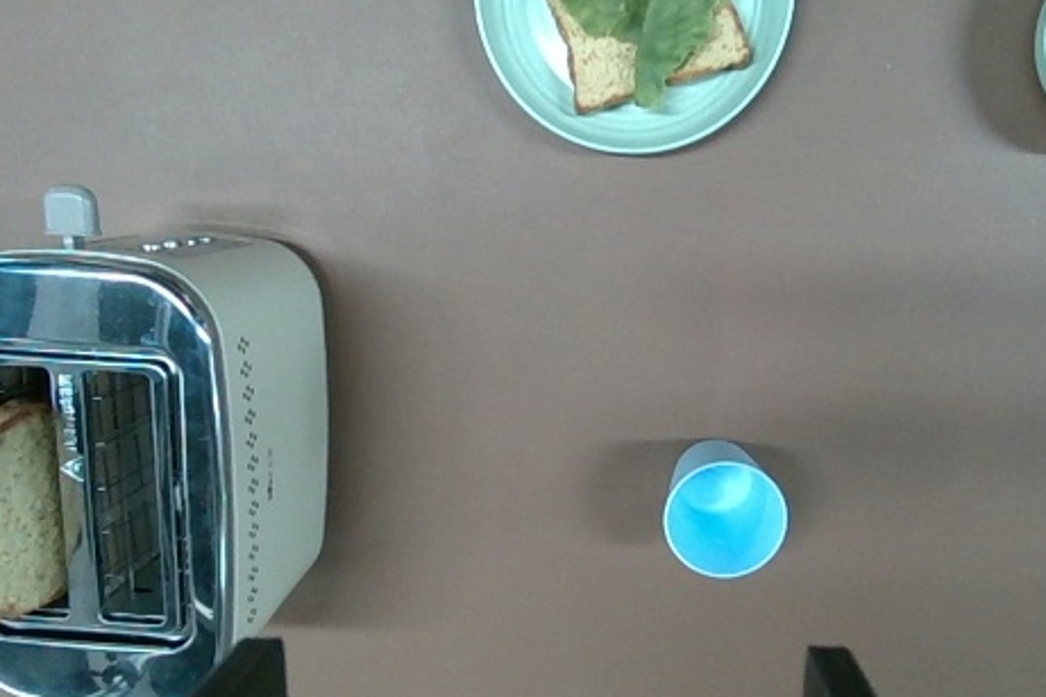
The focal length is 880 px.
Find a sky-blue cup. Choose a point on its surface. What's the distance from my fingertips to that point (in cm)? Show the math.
Where the fingertips would meet: at (546, 694), depth ≈ 16.4 cm
Sky-blue cup: at (722, 505), depth ≈ 60.9 cm
Forward = object depth - fingertip depth = 60.9 - 16.4 = 44.5 cm
Right of the fingertips ≈ 9.4 cm
Down from the fingertips ≈ 3.7 cm
Total distance = √(forward² + right² + down²) = √(44.5² + 9.4² + 3.7²) = 45.6 cm
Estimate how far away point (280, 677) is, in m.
0.149
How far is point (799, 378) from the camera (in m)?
0.616
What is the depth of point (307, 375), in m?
0.568
